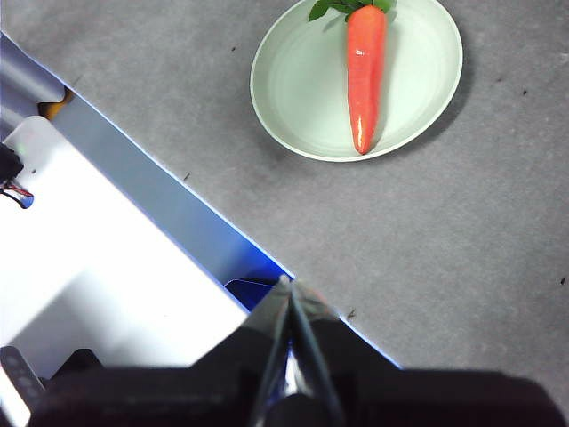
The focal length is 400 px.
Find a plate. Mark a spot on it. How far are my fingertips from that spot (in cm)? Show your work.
Where the fingertips would meet: pixel (291, 289), depth ≈ 13.4 cm
Plate: pixel (299, 76), depth ≈ 42.0 cm
Forward = object depth − fingertip depth = 42.0 − 13.4 = 28.6 cm
Right of the fingertips ≈ 0.8 cm
Down from the fingertips ≈ -16.8 cm
Total distance = √(forward² + right² + down²) = √(28.6² + 0.8² + (-16.8)²) = 33.2 cm
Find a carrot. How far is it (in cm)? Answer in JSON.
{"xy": [366, 20], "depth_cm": 36.8}
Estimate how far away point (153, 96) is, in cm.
46.4
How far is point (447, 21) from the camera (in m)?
0.366
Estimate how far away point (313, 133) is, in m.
0.391
